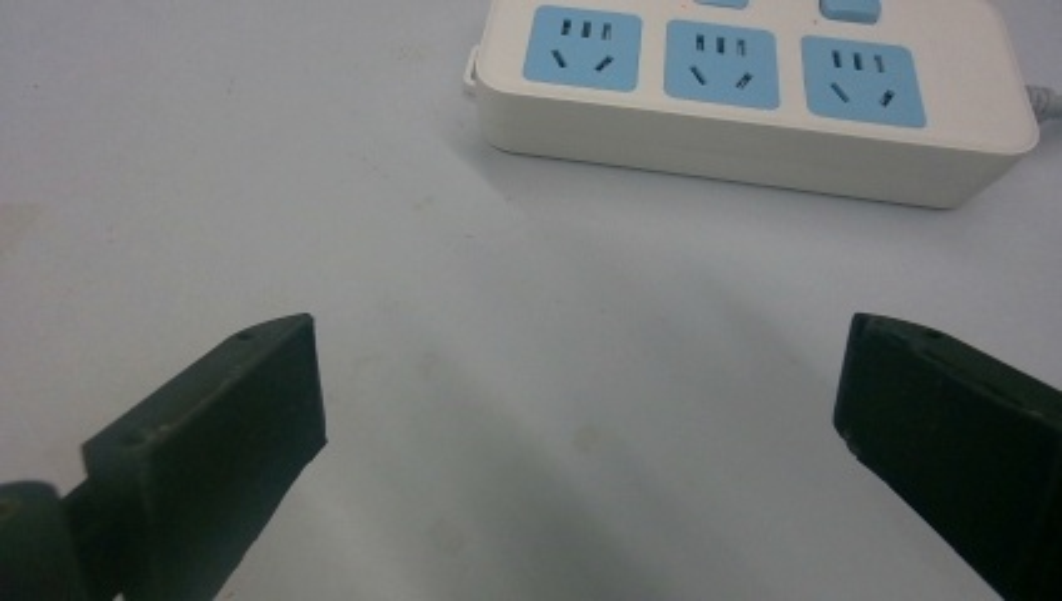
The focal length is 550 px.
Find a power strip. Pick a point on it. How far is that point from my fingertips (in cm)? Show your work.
Where the fingertips would meet: at (573, 331), depth ≈ 11.2 cm
Power strip: at (752, 96), depth ≈ 15.9 cm
Ahead = object depth - fingertip depth = 15.9 - 11.2 = 4.7 cm
Right of the fingertips ≈ 5.6 cm
Down from the fingertips ≈ -6.6 cm
Straight-line distance = √(ahead² + right² + down²) = √(4.7² + 5.6² + (-6.6)²) = 9.8 cm
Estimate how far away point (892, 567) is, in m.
0.13
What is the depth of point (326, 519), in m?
0.14
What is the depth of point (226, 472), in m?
0.07
